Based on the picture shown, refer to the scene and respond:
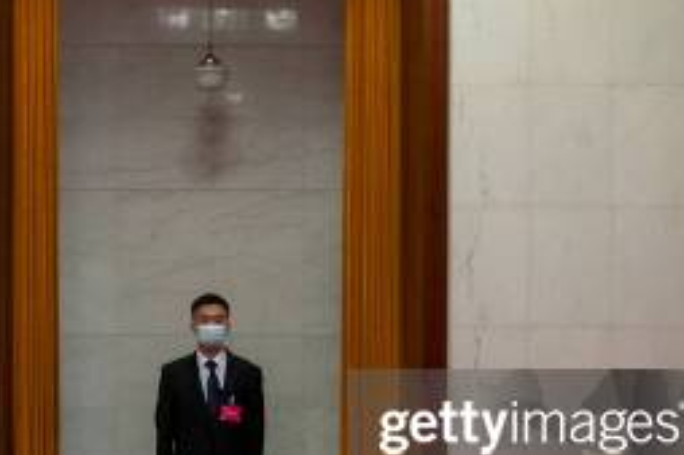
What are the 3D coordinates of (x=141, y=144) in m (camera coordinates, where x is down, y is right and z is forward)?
(-0.73, -1.75, 12.43)

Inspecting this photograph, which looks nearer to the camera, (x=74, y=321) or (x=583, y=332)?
(x=583, y=332)

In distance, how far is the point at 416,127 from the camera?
31.6ft

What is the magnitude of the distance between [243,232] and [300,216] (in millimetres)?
510

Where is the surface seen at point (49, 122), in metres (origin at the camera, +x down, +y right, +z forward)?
(-0.78, -2.15, 10.44)

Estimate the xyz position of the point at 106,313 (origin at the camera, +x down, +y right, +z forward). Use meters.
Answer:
(0.75, -2.05, 12.37)

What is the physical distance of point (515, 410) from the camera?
30.5 feet

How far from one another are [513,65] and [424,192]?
989 millimetres

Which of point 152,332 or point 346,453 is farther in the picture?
point 152,332

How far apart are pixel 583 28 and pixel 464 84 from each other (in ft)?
2.74

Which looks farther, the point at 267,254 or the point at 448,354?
the point at 267,254

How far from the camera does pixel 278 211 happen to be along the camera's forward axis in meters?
12.5

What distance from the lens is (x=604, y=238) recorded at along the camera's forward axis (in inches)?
370

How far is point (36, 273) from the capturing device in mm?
10340

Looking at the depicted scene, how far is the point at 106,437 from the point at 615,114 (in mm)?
5399

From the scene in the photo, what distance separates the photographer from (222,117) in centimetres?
1247

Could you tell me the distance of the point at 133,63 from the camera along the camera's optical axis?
1245 centimetres

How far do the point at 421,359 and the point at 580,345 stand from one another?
1010mm

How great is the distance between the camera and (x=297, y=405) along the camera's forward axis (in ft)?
40.7

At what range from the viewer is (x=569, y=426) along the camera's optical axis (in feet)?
30.7

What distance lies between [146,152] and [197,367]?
19.7 ft
